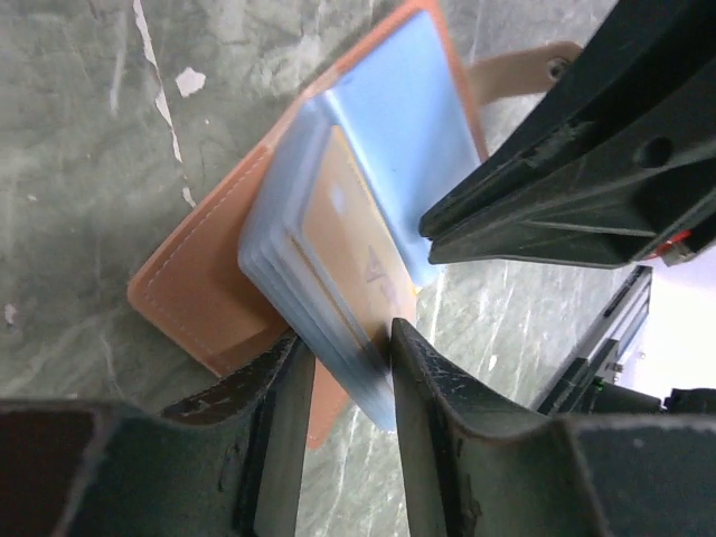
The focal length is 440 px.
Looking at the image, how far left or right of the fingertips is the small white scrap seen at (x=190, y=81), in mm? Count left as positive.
48
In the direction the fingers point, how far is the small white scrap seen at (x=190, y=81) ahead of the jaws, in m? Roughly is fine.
0.03
